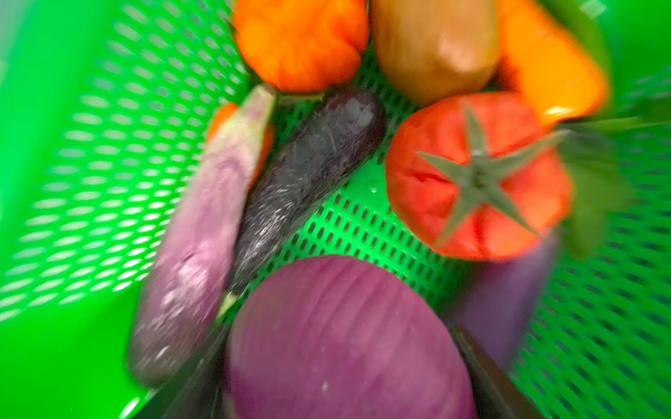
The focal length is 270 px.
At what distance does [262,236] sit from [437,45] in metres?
0.121

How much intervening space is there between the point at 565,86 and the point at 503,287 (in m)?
0.097

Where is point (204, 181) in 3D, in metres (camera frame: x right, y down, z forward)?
(-0.062, -0.013, 0.127)

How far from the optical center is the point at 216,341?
86 mm

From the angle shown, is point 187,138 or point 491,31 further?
point 187,138

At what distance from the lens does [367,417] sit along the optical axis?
6.2 cm

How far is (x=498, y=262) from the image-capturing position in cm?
14.4

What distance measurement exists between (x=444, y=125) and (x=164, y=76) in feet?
0.431

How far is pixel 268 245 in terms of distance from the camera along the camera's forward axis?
0.147 m

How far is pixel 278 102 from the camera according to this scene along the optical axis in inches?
5.43

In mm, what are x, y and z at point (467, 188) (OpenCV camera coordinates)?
(54, -8, 108)

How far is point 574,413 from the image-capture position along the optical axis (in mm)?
120

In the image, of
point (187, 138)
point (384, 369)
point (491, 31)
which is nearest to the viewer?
point (384, 369)

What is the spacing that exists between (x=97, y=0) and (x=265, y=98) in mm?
65

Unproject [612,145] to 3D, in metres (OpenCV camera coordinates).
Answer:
(0.141, -0.031, 0.132)

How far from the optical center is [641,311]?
0.111 m

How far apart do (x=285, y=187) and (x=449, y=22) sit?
0.104 metres

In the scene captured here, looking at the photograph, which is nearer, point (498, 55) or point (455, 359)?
point (455, 359)

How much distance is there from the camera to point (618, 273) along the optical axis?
0.123 m

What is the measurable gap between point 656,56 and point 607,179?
0.073 meters

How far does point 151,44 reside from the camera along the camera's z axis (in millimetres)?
114

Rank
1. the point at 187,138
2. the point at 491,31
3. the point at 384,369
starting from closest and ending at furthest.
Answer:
the point at 384,369, the point at 491,31, the point at 187,138

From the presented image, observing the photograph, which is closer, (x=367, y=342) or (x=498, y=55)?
(x=367, y=342)
